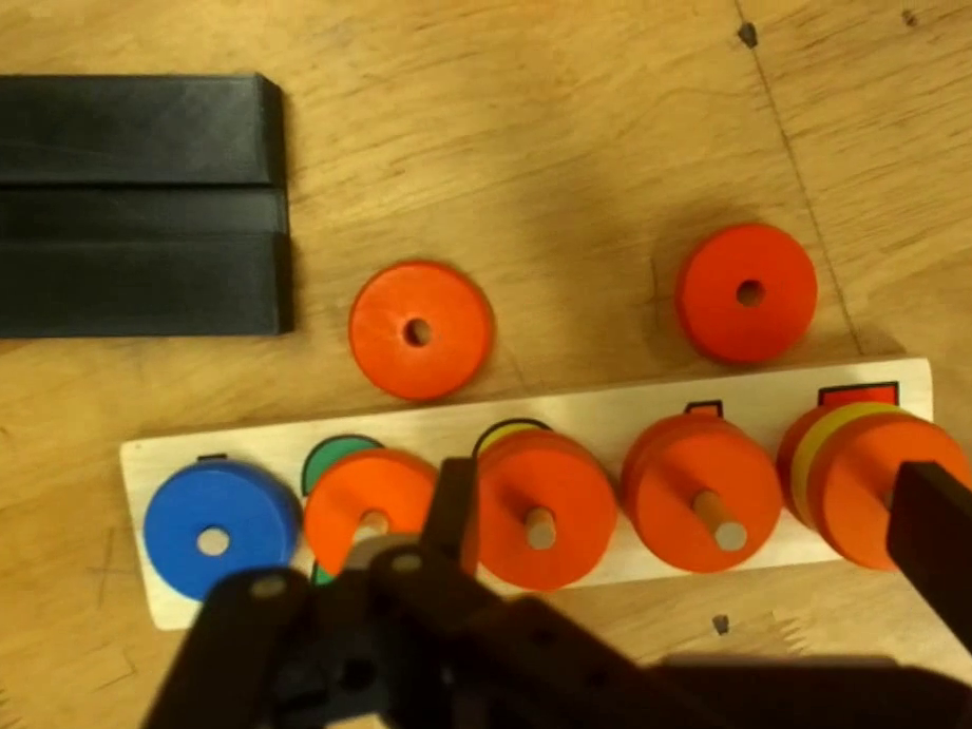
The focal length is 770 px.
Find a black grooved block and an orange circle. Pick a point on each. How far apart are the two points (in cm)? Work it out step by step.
Black grooved block: pixel (76, 136), depth ≈ 18.7 cm
Orange circle: pixel (683, 464), depth ≈ 19.0 cm
Difference in the image plane ≈ 16.7 cm
Depth difference = 19.0 − 18.7 = 0.3 cm
Distance = √(difference in the image plane² + depth difference²) = √(16.7² + 0.3²) = 16.7 cm
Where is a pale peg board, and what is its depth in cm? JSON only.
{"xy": [594, 413], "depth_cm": 20.5}
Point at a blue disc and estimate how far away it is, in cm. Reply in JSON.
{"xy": [214, 505], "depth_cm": 19.5}
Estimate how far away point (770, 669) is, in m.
0.10
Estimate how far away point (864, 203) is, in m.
0.21
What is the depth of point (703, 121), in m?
0.20
